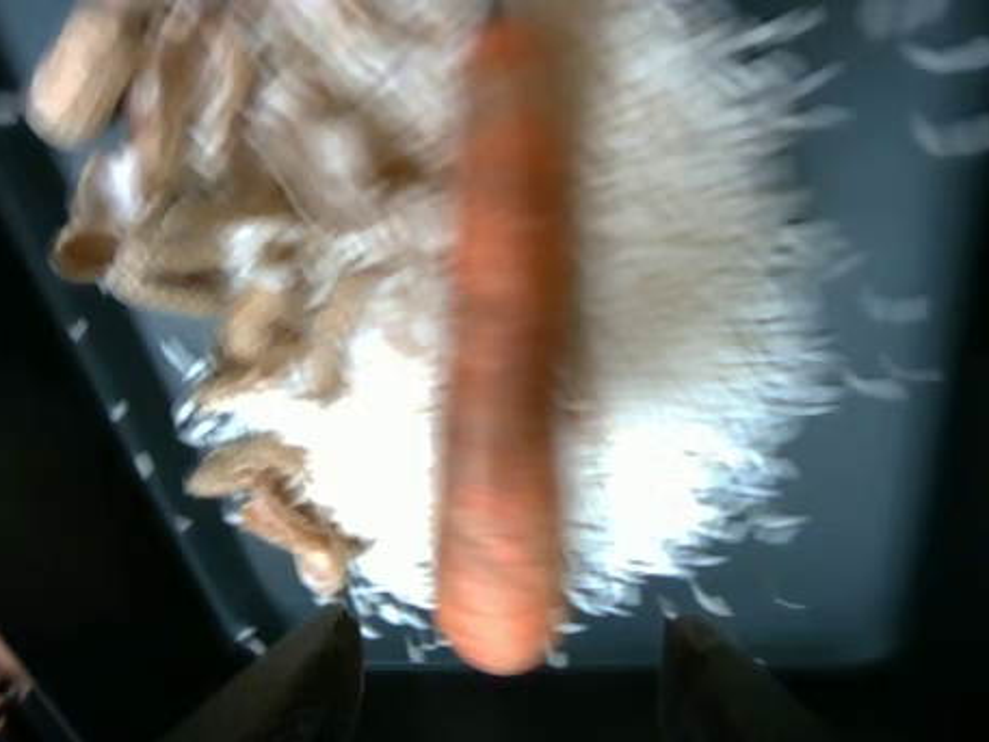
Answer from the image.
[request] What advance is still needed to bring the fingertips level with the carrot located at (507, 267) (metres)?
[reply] 0.027 metres
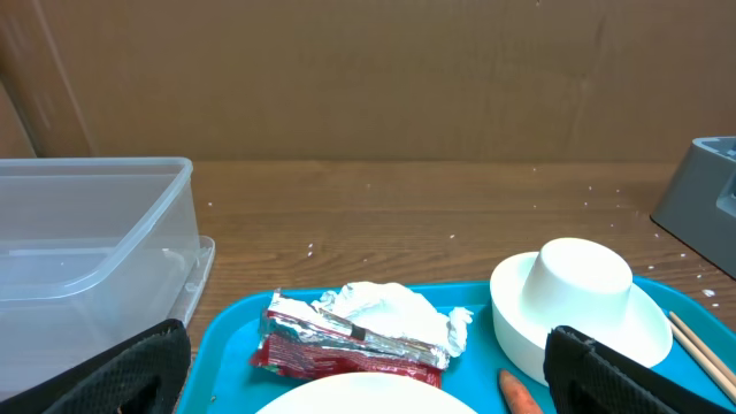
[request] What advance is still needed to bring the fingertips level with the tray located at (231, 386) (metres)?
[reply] 0.110 metres
